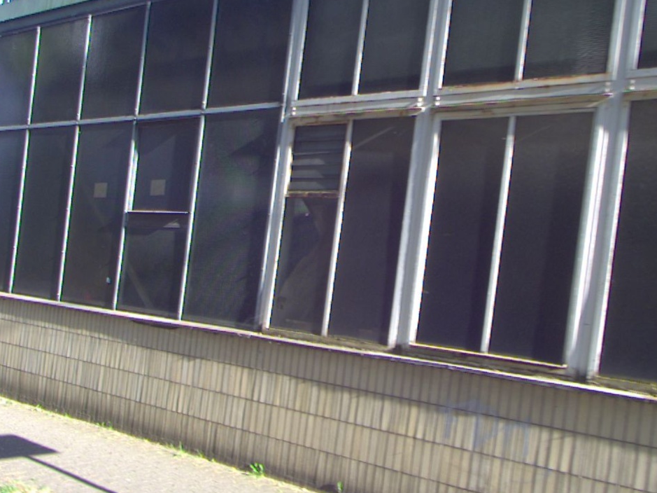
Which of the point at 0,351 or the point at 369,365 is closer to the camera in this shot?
the point at 369,365

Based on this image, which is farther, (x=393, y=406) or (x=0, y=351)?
(x=0, y=351)

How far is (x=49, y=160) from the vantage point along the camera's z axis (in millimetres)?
8101

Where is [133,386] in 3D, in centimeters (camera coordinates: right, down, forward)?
(-190, 132, 664)

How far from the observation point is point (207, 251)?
643cm

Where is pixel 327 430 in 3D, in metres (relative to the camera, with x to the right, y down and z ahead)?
(-0.01, 1.38, 5.27)

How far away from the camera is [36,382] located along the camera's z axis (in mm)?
7552

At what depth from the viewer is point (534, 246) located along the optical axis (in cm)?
1062

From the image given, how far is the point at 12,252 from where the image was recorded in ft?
26.9

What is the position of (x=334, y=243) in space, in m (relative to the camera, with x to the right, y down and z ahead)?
(0.06, -0.02, 6.76)

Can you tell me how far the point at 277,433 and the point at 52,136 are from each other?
461cm

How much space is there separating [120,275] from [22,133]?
8.59ft

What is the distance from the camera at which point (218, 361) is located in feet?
19.8

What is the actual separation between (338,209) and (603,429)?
2.55 m

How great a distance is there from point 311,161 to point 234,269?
1.18m

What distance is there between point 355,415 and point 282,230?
1707 millimetres

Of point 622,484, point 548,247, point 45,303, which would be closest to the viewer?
point 622,484

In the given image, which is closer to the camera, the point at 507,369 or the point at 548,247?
the point at 507,369

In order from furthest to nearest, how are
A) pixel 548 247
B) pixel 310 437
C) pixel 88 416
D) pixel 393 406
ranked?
1. pixel 548 247
2. pixel 88 416
3. pixel 310 437
4. pixel 393 406

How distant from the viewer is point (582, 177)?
4609 millimetres

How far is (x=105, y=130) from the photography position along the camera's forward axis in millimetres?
7532

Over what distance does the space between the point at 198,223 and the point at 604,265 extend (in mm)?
3788

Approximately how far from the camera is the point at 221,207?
6405mm
